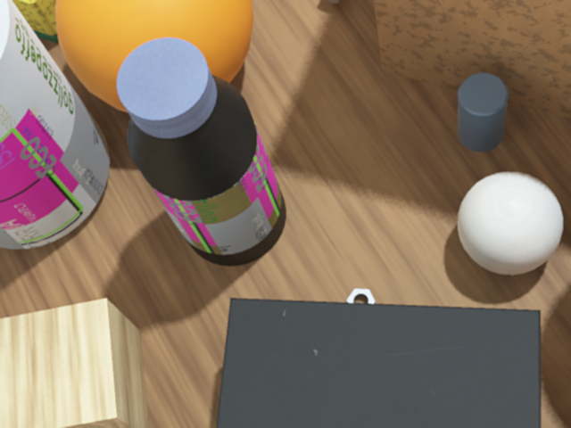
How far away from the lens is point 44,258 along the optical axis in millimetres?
444

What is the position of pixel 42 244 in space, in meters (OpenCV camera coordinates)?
(-0.104, 0.013, 0.439)

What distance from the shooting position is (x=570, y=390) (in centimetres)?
39.0

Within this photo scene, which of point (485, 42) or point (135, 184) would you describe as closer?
point (485, 42)

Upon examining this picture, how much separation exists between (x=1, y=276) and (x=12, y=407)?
3.39 inches

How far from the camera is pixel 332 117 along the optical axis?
1.472ft

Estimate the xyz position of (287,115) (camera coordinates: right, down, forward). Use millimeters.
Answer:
(1, -43, 452)

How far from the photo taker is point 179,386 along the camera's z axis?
413mm

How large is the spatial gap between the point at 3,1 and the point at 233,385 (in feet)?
0.50

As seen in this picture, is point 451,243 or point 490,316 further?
point 451,243

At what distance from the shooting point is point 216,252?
1.361 ft

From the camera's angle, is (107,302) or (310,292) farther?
(310,292)

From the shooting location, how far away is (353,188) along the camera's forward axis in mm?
434

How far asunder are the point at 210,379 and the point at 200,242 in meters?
0.06

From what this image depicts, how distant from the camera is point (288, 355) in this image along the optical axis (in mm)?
358

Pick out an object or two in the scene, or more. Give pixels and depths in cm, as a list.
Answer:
- cylinder (482, 111): 40.1 cm
- ball (509, 223): 37.8 cm

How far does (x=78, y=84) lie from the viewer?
0.47 meters

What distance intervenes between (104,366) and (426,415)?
0.384 ft
